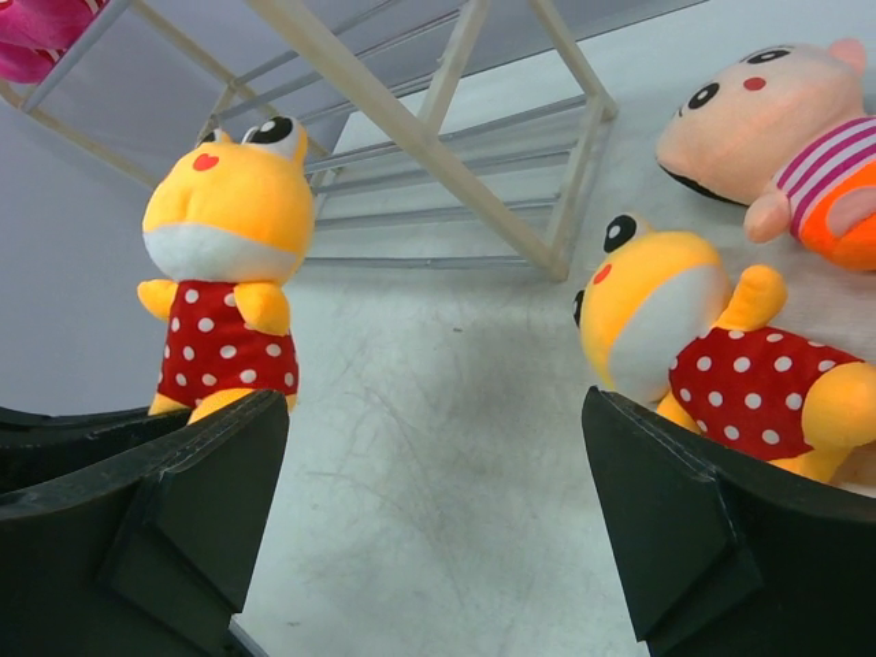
**Which side of the image centre is crowded by the pink stuffed toy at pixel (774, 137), right or left?**
right

**Which side of the pink stuffed toy is its near side to the gripper, right or left, as the camera sees it?**
left

